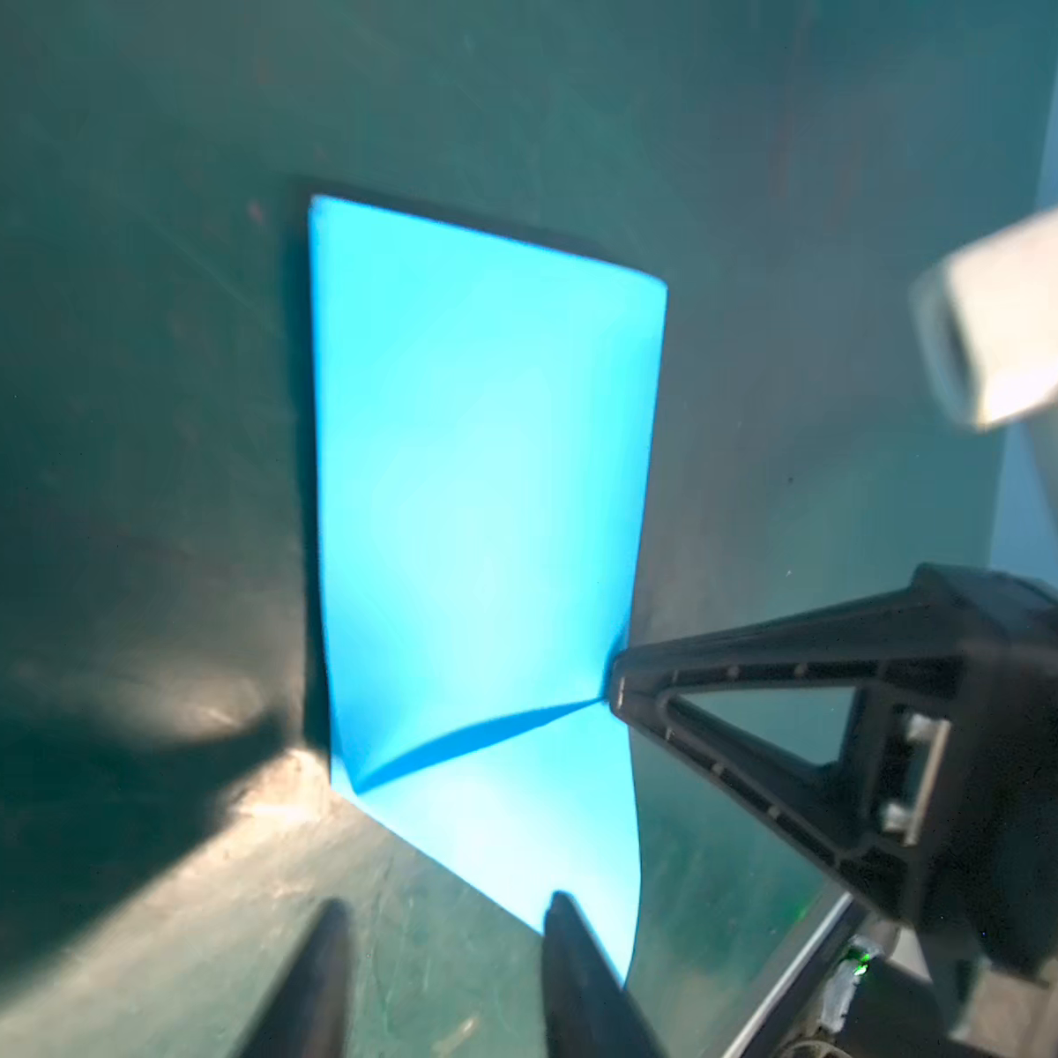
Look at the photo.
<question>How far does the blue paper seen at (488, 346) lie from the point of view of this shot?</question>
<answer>127 mm</answer>
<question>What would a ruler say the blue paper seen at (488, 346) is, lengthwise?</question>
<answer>139 mm</answer>
